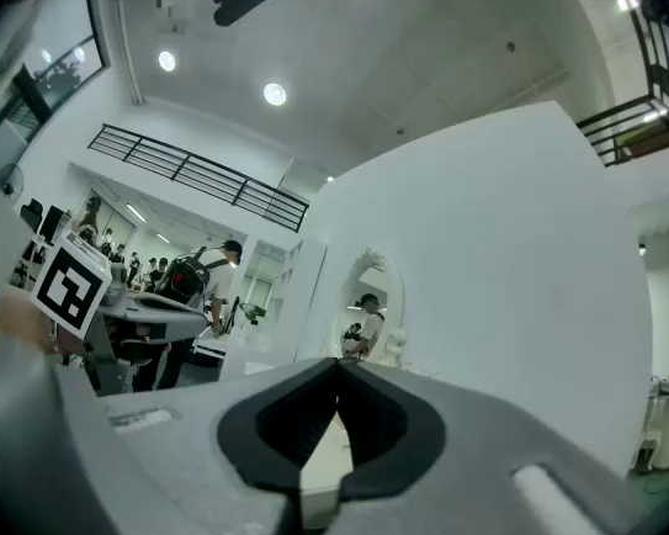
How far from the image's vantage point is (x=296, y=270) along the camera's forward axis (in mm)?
1724

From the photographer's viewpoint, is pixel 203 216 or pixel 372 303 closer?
pixel 372 303

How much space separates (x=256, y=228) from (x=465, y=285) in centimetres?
393.8

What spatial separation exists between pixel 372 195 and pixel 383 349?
1189 millimetres

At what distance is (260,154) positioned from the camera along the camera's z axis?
14.096 ft

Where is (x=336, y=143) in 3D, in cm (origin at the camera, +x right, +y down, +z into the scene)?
(5.4, -345.0, 460.2)

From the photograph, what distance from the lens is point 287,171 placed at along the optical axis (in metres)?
4.573

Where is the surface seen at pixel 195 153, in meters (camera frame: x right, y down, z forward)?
(-3.396, -2.741, 3.483)

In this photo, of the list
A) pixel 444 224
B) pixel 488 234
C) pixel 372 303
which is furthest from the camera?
pixel 372 303

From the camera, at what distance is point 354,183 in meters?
1.989

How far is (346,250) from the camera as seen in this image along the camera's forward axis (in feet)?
4.801

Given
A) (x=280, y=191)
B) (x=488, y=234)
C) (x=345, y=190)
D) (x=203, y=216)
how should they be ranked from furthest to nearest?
(x=280, y=191) → (x=203, y=216) → (x=345, y=190) → (x=488, y=234)

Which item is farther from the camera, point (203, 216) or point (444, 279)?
point (203, 216)

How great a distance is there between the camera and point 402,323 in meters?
0.719

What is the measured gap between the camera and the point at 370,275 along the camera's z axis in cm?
108.6

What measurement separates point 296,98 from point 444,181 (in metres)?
4.799

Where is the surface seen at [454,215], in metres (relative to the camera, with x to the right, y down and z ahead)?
(0.499, -0.218, 0.680)

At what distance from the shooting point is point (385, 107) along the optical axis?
3.499 metres

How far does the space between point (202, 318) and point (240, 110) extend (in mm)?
5833

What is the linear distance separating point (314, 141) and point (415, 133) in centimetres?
270.7

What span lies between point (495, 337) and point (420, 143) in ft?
4.193

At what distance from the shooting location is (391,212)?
3.646ft
